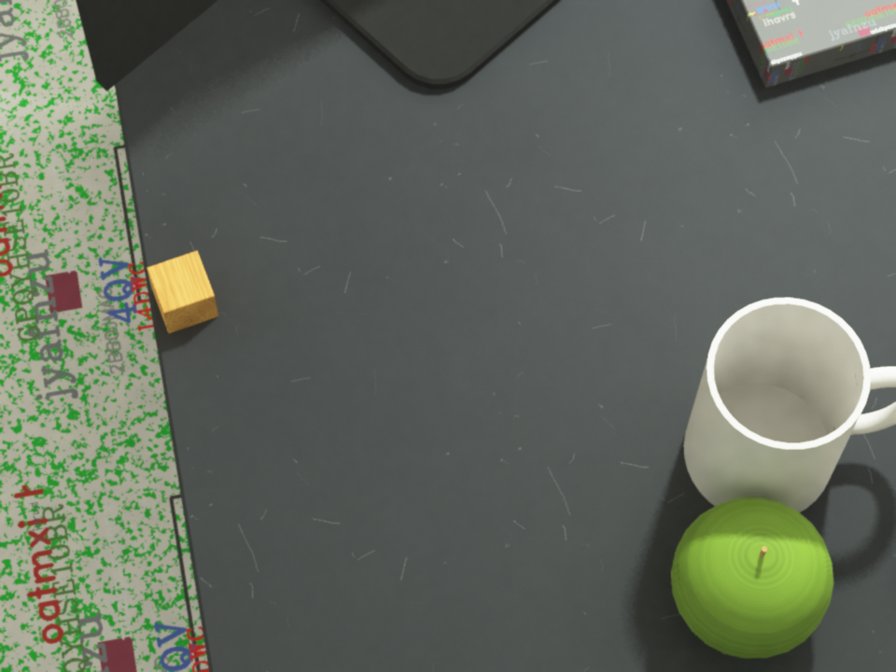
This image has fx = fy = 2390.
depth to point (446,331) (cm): 128
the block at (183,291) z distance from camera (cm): 126
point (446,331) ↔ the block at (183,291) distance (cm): 14
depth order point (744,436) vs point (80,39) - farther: point (80,39)
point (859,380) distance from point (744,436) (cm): 7
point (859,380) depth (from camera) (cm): 117
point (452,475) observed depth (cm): 125
